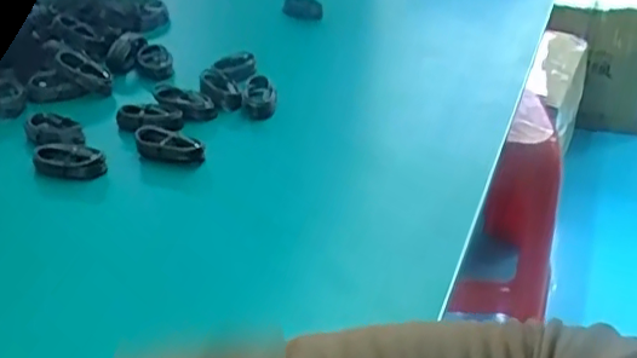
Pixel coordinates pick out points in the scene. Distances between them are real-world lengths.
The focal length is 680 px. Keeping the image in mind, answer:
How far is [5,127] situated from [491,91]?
55.7 centimetres

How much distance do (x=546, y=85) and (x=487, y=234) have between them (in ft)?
1.439

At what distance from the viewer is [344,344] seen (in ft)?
0.992

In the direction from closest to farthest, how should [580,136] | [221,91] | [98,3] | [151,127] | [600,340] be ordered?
[600,340] → [151,127] → [221,91] → [98,3] → [580,136]

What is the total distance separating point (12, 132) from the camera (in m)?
0.753

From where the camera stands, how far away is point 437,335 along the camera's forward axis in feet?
1.039

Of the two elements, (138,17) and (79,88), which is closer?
(79,88)

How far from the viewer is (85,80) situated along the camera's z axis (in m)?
0.793

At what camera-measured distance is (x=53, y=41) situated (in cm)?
85.5

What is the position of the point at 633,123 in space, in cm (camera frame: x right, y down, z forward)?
(94.1, -16.4, 202.2)

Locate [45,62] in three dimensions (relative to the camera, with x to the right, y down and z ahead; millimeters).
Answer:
(-332, -142, 823)

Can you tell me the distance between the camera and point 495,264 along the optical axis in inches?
53.60

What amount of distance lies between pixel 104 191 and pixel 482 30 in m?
0.590

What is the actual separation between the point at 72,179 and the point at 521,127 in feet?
2.702

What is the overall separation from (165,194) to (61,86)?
0.769 ft

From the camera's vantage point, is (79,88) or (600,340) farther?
(79,88)

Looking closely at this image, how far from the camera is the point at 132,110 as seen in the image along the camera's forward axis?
0.745 metres

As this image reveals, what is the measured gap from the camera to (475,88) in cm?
80.5

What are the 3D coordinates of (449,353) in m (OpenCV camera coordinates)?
(0.060, 0.080, 0.309)

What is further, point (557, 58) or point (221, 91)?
point (557, 58)

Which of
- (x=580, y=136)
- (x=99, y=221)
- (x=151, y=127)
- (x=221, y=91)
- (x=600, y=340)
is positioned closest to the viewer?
(x=600, y=340)

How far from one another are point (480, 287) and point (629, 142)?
3.308 ft

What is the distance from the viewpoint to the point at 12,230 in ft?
1.974
